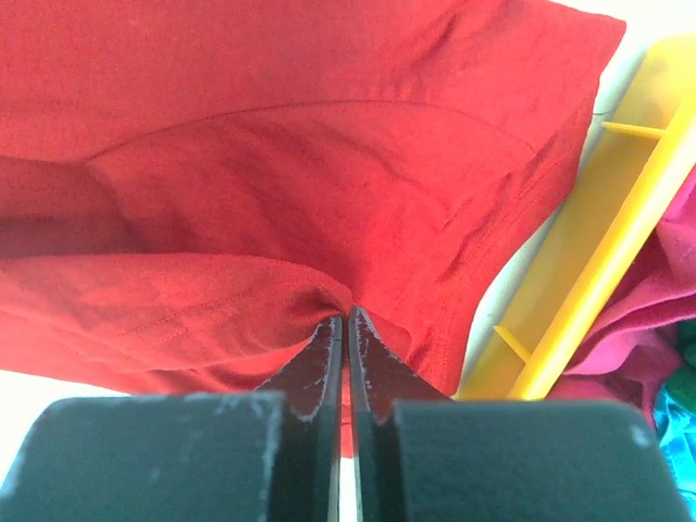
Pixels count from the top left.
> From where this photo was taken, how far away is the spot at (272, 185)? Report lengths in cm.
20.0 centimeters.
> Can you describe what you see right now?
My dark gripper is at a folded piece of red fabric on a white surface, next to a yellow plastic-looking container edge with pink, green and blue fabric beyond it.
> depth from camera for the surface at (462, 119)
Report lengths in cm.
18.4 centimeters.
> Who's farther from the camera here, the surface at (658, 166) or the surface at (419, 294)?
The surface at (419, 294).
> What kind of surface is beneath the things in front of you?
They are on a plain white surface.
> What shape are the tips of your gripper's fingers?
Narrow and tapered to a point
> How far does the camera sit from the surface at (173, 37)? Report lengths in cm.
16.7 centimeters.
